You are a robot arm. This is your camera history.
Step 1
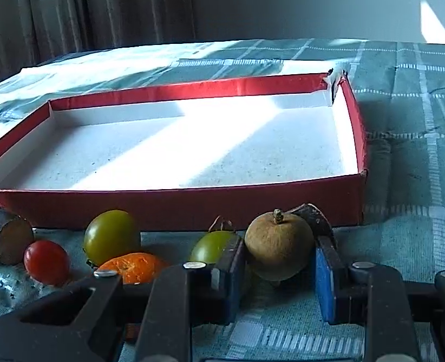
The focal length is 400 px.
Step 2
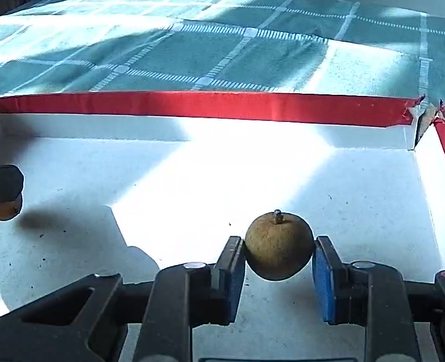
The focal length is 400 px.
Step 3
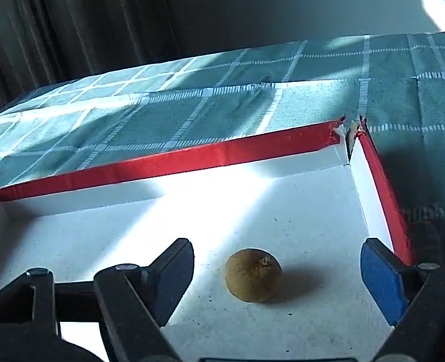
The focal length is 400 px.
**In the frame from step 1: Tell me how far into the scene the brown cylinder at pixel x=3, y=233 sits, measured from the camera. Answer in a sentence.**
The distance from the camera to the brown cylinder at pixel x=3, y=233 is 0.229 m.

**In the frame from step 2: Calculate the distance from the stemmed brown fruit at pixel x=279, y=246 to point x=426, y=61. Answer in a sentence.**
The distance of the stemmed brown fruit at pixel x=279, y=246 from point x=426, y=61 is about 0.304 m.

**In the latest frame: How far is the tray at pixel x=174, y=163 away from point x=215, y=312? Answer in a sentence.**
Between the tray at pixel x=174, y=163 and point x=215, y=312, the distance is 0.128 m.

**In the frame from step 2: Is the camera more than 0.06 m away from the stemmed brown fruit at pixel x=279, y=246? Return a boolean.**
True

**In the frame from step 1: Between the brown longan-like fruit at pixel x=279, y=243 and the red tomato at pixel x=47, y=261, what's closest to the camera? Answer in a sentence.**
Comparing how far the brown longan-like fruit at pixel x=279, y=243 and the red tomato at pixel x=47, y=261 are from the camera, the nearer is the brown longan-like fruit.

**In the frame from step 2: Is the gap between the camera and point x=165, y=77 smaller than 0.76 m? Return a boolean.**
True

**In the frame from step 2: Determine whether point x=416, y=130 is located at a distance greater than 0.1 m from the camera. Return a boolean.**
True

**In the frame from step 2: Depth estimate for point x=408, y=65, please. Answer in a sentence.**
The estimated depth of point x=408, y=65 from the camera is 0.340 m.

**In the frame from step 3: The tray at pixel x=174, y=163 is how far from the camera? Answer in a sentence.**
In camera coordinates, the tray at pixel x=174, y=163 has a depth of 0.305 m.

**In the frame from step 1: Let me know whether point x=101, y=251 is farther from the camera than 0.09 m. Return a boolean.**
True

